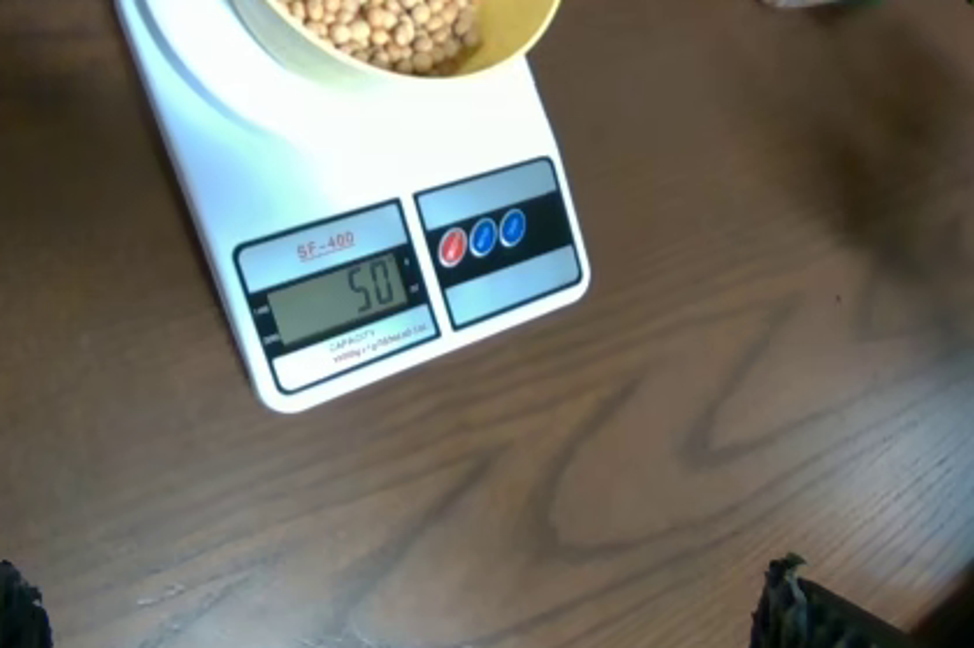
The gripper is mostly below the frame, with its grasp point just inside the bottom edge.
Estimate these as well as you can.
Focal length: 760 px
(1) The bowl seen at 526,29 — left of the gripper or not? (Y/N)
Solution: N
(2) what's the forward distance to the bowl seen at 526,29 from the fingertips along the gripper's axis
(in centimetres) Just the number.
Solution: 19.9
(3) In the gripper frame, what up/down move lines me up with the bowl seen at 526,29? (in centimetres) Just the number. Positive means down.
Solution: -5.9
